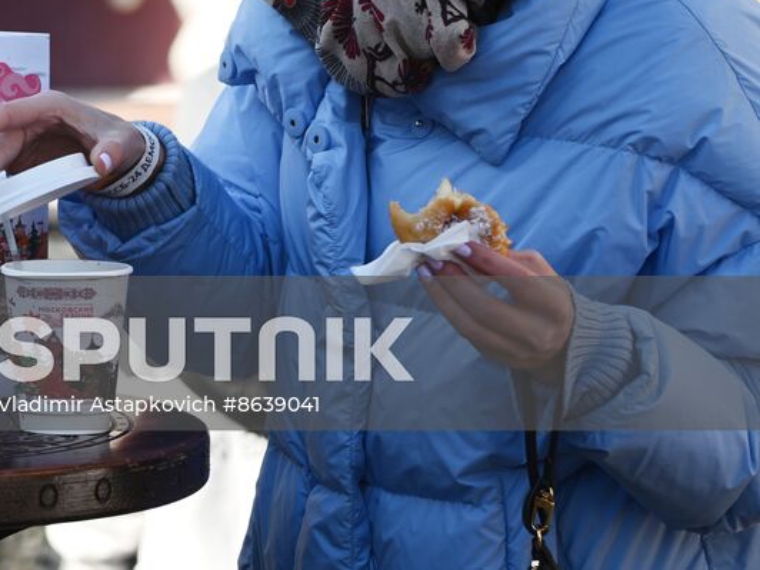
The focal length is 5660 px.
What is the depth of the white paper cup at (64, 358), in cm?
540.6
